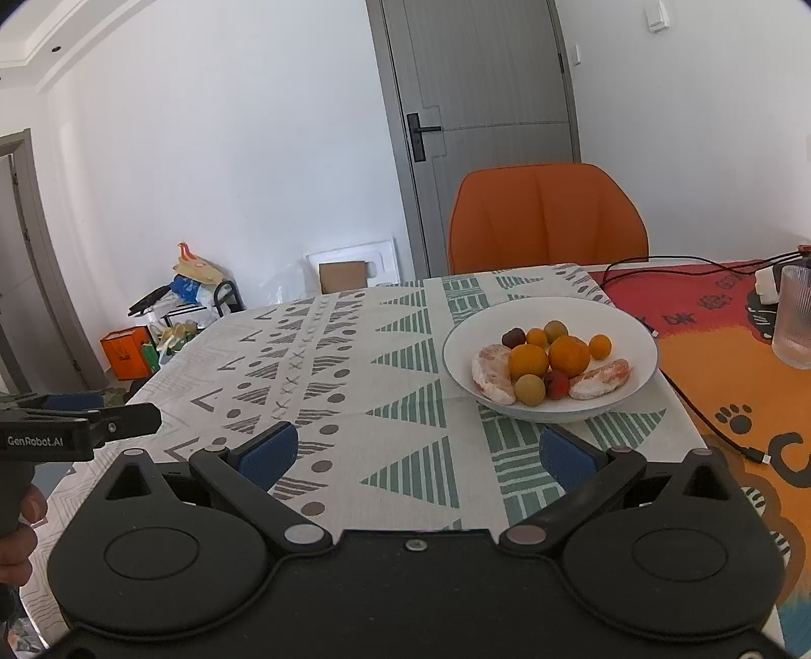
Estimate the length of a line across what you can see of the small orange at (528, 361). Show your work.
Real size ≈ 3.6 cm
Edge pixels: (509, 363), (548, 359)
Size in the image = √((548 − 509)² + (363 − 359)²) = 39 px
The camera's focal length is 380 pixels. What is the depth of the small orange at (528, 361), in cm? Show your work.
Distance = focal length × real size ÷ size in the image = 380 × 3.6 ÷ 39 = 35.1 cm
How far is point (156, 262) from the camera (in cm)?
187.9
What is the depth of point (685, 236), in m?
0.891
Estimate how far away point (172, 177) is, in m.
1.649
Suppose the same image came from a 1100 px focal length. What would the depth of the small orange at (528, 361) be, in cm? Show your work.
Distance = focal length × real size ÷ size in the image = 1100 × 3.6 ÷ 39 = 101.5 cm
